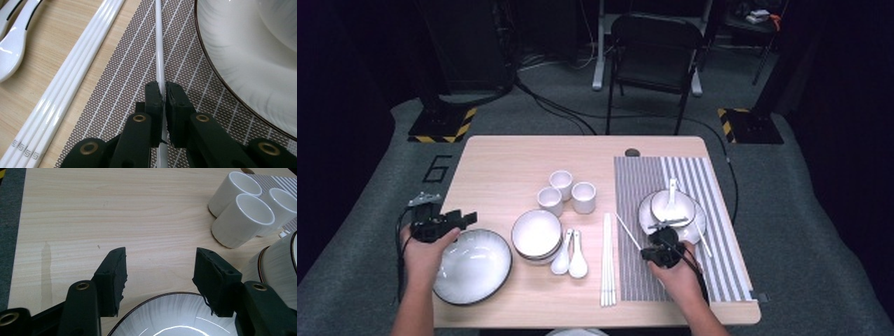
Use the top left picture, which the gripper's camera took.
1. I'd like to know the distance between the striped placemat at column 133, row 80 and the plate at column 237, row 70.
Roughly 8.1 centimeters.
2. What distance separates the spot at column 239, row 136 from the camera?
Roughly 10.9 centimeters.
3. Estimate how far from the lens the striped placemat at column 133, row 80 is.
Roughly 13.3 centimeters.
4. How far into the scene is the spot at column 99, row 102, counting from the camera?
Roughly 13.4 centimeters.
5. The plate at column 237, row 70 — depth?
Roughly 11.0 centimeters.
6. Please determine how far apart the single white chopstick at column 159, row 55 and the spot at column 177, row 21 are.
Roughly 4.0 centimeters.
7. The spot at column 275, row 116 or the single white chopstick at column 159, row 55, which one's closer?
The spot at column 275, row 116.
